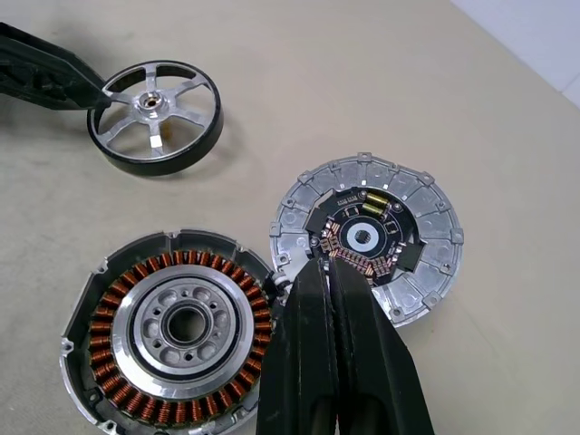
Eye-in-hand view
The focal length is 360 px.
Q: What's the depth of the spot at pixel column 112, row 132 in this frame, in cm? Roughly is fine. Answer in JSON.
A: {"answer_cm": 22}
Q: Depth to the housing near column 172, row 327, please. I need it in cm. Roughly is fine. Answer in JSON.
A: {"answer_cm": 15}
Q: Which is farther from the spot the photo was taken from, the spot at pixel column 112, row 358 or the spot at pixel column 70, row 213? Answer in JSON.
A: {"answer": "spot at pixel column 70, row 213"}
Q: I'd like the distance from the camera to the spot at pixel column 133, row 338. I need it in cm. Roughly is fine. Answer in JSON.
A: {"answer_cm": 14}
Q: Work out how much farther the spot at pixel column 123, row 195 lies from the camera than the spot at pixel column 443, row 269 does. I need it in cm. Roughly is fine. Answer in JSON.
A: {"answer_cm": 5}
